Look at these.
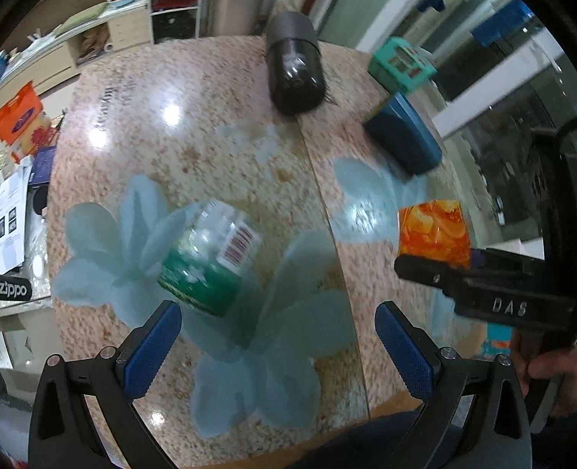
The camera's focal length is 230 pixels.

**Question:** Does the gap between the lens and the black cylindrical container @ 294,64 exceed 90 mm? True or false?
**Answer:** True

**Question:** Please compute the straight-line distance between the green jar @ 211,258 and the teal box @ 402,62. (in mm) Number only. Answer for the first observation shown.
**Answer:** 403

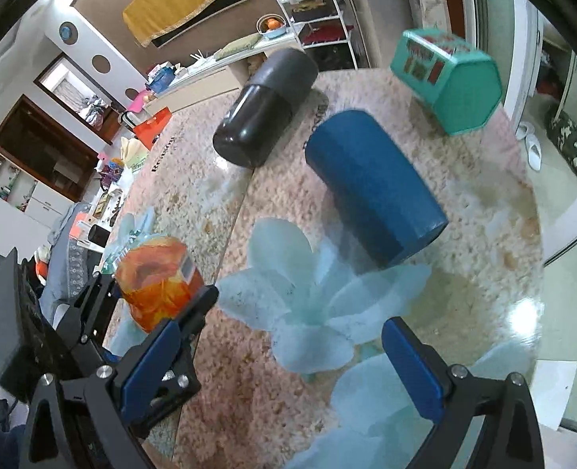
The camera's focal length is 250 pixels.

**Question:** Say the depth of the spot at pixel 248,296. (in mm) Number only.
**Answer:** 223

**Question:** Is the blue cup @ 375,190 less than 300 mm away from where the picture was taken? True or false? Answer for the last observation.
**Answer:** True

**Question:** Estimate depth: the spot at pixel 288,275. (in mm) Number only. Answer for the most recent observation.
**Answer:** 217

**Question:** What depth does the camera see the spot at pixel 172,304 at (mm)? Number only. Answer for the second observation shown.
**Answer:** 142

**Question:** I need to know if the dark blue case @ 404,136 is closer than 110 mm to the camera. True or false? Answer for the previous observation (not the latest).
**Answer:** False

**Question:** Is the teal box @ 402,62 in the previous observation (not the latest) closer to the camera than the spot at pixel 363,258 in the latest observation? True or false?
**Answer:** False

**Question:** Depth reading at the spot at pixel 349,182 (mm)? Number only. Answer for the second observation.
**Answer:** 166

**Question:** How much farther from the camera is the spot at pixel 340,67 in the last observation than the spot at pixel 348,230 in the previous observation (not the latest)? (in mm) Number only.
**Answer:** 1094

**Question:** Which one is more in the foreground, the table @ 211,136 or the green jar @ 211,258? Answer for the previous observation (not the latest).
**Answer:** green jar

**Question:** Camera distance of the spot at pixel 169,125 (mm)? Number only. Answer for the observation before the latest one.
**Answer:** 217

